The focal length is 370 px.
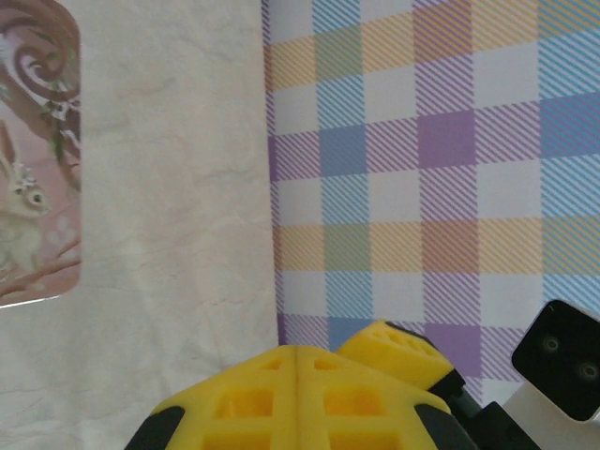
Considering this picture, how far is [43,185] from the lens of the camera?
0.687 feet

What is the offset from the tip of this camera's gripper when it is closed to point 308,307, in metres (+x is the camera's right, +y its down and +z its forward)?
(0.027, 0.122, 0.625)

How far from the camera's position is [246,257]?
58.0 cm

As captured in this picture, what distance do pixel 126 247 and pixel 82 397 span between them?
0.14m

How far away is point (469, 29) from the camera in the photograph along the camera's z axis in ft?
1.92

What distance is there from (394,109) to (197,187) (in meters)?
0.37

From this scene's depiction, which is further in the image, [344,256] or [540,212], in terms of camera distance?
[344,256]

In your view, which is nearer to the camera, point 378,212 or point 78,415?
point 78,415

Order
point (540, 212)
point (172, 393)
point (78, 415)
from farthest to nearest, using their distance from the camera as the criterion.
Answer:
1. point (540, 212)
2. point (172, 393)
3. point (78, 415)

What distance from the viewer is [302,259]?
71.8 cm

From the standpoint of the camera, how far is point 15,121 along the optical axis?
0.20 meters

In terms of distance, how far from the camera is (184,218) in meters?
0.45

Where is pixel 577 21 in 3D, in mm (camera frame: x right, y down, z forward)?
(410, -298, 530)

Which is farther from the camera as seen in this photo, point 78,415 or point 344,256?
point 344,256

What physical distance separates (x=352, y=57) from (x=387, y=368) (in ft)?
2.04

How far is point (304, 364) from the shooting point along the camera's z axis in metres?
0.08

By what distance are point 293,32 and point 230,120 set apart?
0.28m

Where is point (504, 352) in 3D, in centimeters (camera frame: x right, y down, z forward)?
(34.2, 20.6, 59.3)

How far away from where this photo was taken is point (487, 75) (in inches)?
22.75

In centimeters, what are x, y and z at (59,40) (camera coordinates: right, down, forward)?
(-14.2, -11.2, 22.0)

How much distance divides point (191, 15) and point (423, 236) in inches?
19.06

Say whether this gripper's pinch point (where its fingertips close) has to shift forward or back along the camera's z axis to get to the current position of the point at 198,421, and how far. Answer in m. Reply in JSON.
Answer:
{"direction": "back", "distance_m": 0.034}

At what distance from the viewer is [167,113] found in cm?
42.5

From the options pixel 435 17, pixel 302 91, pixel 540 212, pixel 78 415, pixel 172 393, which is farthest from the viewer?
pixel 302 91

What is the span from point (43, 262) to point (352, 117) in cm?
56.4

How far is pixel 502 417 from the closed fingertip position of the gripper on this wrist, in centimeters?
13.1

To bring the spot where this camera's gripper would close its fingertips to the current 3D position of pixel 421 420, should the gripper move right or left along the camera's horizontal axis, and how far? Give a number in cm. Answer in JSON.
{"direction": "right", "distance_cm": 1.9}
